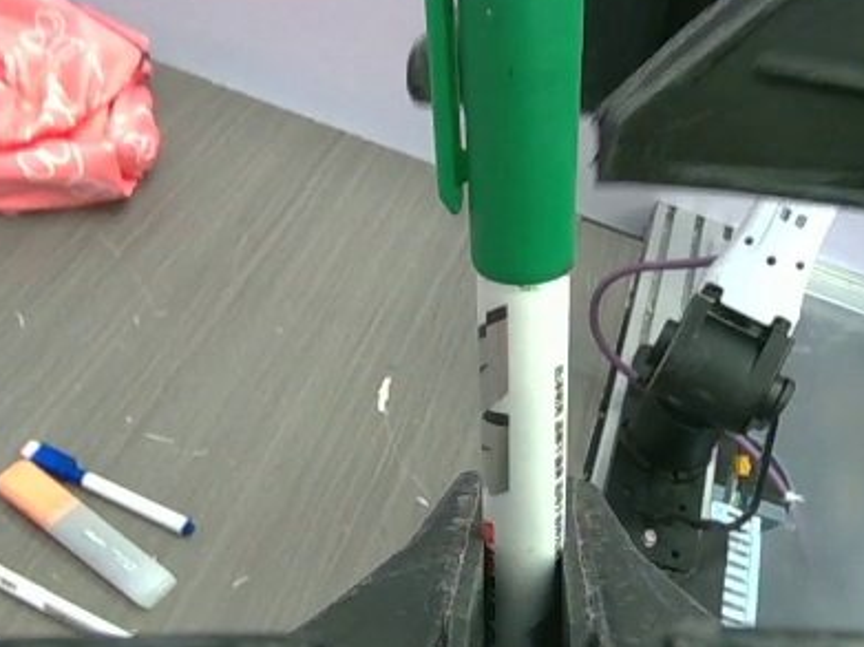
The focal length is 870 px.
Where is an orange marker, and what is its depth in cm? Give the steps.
Position in the image: (23, 484)
Edge pixels: (6, 470), (163, 596)
Size in the image = sqrt((163 - 6)^2 + (596 - 470)^2) = 201 px
Actual size ≈ 11.7 cm
Depth = focal length * actual size / size in the image = 870 * 11.7 / 201 = 50.6 cm
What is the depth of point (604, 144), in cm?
14.4
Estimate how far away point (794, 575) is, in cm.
60.4
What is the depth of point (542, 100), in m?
0.074
